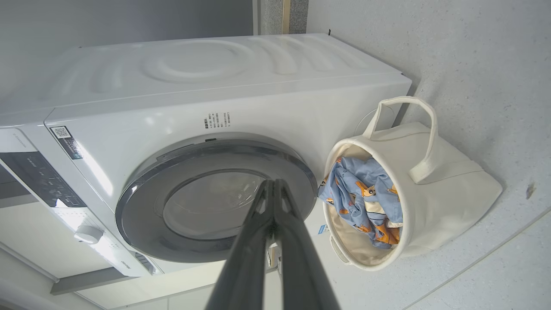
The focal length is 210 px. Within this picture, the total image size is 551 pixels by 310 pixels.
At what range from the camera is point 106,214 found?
1.624 feet

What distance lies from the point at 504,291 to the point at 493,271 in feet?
0.135

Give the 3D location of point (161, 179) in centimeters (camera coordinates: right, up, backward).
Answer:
(-22.3, -1.7, -41.5)

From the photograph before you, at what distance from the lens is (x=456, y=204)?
1.170 ft

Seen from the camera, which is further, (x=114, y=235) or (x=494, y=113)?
(x=114, y=235)

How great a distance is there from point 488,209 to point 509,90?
22.7 cm

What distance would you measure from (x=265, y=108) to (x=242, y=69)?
13.4 centimetres

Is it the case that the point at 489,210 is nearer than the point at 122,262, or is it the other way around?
the point at 489,210

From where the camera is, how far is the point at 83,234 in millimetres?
535

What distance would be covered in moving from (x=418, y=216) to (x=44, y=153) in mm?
674

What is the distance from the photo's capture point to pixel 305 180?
1.641 feet

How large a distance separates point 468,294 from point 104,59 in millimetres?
1032

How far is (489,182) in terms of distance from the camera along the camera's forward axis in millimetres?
383

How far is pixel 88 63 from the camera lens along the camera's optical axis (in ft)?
1.612

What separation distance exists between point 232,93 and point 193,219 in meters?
0.355

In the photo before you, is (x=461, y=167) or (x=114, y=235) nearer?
(x=461, y=167)

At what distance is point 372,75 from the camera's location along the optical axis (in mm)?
465

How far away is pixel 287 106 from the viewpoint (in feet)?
1.374

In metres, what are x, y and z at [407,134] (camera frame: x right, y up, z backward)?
(0.263, 0.073, -0.416)

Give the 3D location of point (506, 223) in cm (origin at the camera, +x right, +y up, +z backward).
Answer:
(43.9, -9.9, -37.8)

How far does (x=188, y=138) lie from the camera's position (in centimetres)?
41.6
